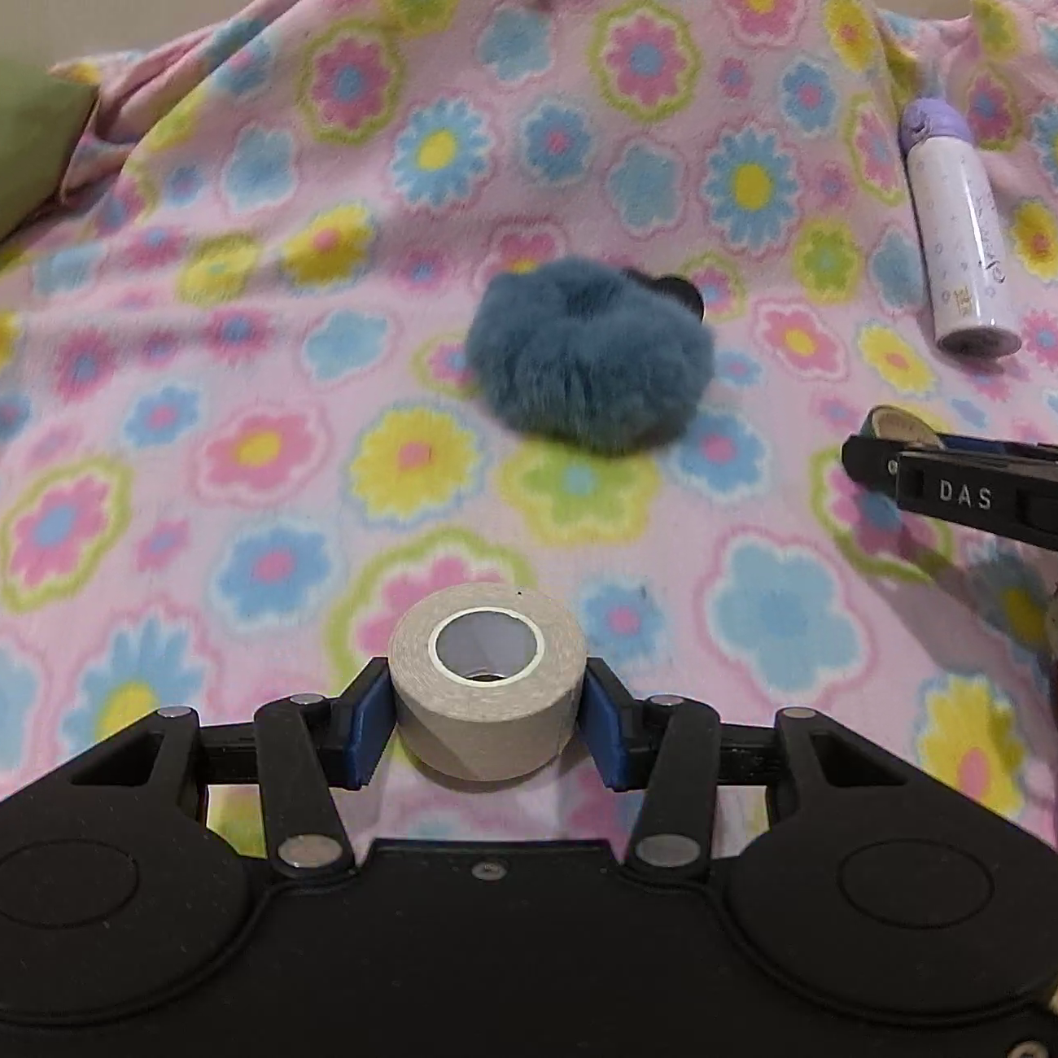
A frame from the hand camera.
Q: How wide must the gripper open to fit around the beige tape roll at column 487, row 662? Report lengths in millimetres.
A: approx. 42 millimeters
